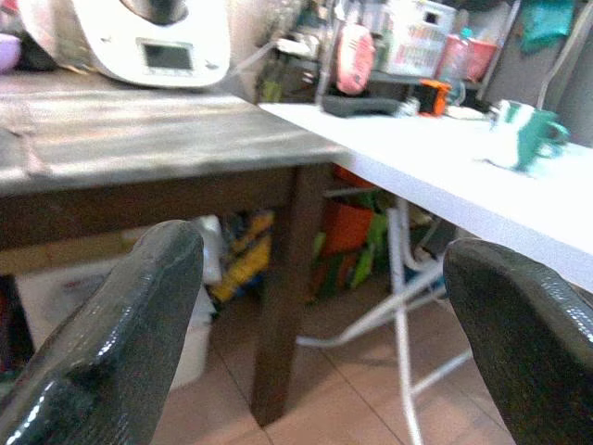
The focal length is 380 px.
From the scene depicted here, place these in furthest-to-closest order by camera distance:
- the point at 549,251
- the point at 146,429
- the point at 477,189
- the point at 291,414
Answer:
the point at 291,414 → the point at 477,189 → the point at 549,251 → the point at 146,429

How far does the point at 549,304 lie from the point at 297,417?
95.2 cm

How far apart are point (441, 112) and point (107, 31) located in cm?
79.2

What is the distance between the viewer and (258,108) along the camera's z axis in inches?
28.63

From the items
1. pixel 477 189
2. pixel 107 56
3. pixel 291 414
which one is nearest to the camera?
pixel 477 189

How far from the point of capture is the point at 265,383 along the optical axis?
82.6 cm

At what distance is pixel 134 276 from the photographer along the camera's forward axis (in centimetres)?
6.9

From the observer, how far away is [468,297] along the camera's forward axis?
89 mm

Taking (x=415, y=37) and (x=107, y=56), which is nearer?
(x=107, y=56)

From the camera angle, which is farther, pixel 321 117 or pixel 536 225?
pixel 321 117

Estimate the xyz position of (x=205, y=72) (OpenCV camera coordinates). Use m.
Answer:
(-0.196, -0.310, 0.784)

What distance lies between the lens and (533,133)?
60.5 cm

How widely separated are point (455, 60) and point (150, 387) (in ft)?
4.131

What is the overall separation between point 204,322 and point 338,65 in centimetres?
67.8

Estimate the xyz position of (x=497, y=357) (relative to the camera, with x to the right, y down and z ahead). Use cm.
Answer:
(4.2, 2.9, 7.9)

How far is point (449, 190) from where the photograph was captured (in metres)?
0.512

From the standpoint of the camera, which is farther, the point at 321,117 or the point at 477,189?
the point at 321,117

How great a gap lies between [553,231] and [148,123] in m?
0.548

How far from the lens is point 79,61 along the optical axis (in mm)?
803

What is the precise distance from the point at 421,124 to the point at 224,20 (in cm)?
47.8

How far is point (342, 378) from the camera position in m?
1.004

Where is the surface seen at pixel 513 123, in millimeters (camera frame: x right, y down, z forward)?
(352, -161, 617)

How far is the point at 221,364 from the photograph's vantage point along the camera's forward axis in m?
0.991
